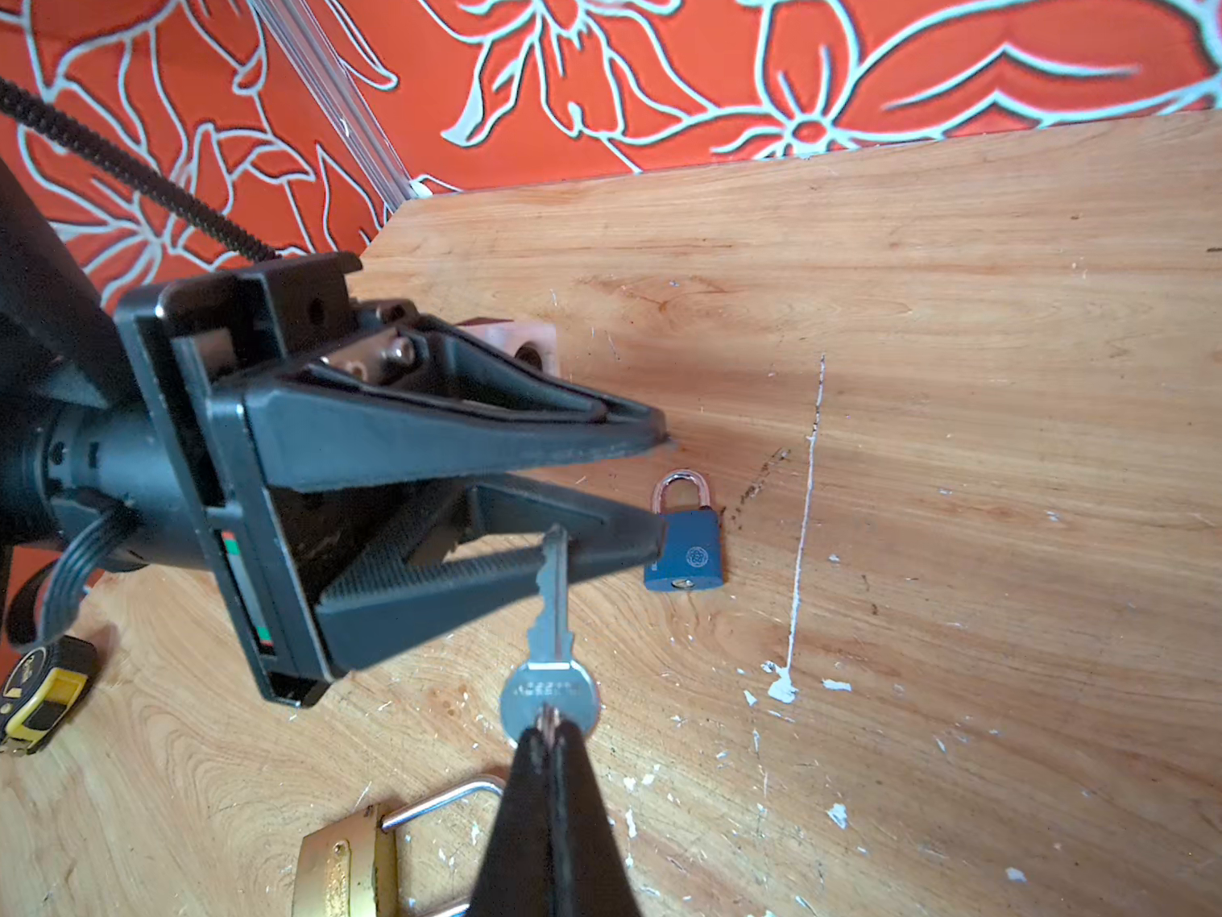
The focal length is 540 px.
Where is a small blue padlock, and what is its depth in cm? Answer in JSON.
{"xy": [686, 549], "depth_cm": 26.5}
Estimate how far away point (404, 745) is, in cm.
28.4
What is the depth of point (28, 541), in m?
0.14
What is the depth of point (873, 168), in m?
0.38
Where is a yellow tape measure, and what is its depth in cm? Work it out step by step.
Position in the image: (42, 699)
Opposite edges: (12, 673), (66, 717)
Span in the image = sqrt((66 - 12)^2 + (717 - 673)^2) = 70 px
Real span: about 5.3 cm
Distance from the camera = focal length * real span / span in the image = 540 * 5.3 / 70 = 40.9 cm
